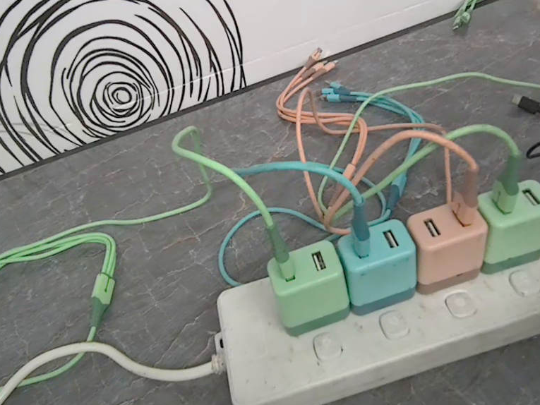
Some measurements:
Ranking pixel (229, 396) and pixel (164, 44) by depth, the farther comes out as pixel (164, 44).
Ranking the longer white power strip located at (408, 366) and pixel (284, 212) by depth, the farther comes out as pixel (284, 212).
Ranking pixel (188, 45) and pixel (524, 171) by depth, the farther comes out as pixel (188, 45).
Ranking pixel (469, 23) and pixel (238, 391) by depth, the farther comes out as pixel (469, 23).
